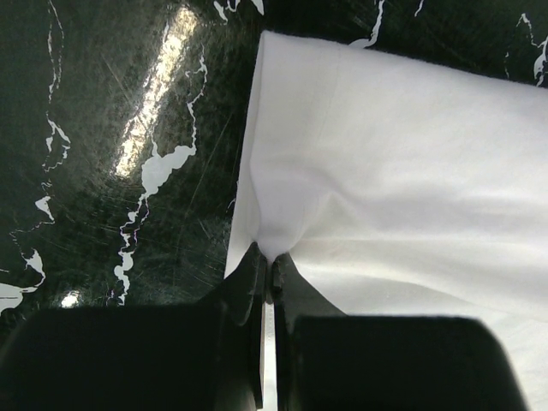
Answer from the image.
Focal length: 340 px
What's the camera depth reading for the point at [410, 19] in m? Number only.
0.107
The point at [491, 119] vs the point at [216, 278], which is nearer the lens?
point at [491, 119]
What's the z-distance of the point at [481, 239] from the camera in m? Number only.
0.148
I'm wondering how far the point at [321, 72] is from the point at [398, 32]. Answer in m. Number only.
0.028
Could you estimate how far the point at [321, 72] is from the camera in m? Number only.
0.112
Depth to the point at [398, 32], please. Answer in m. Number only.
0.109
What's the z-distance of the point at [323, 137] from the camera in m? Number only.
0.124
